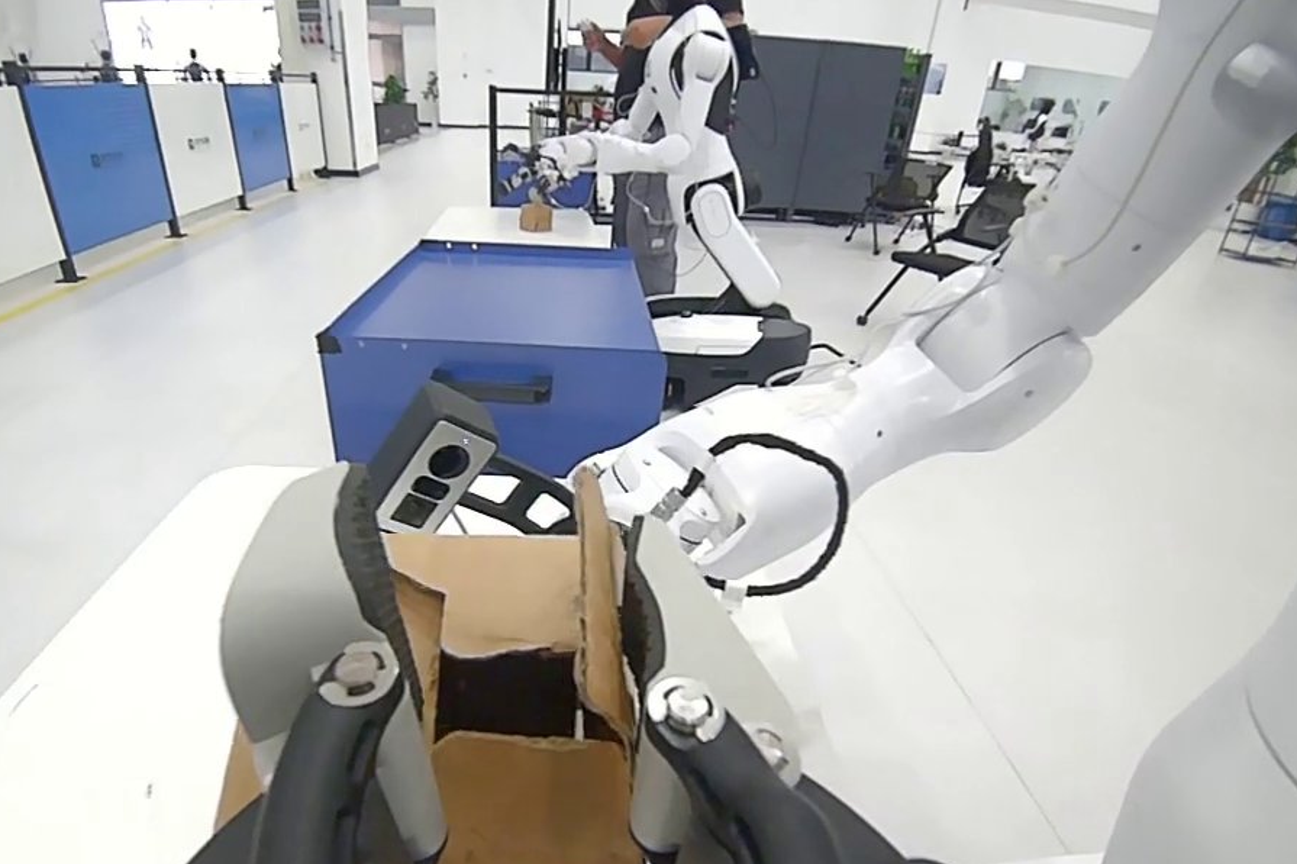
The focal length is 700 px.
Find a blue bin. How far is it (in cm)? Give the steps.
Position in the image: (545, 332)
Opposite edges: (318, 352), (665, 366)
Size in the image = √((665 − 318)² + (366 − 352)²) = 347 px
Physical size ≈ 40.3 cm
Distance = focal length × physical size / size in the image = 700 × 40.3 / 347 = 81.3 cm
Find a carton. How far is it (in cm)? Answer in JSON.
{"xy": [512, 625], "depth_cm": 14.3}
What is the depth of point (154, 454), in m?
2.218
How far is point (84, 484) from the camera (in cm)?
204.4
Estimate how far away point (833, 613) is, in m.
1.732
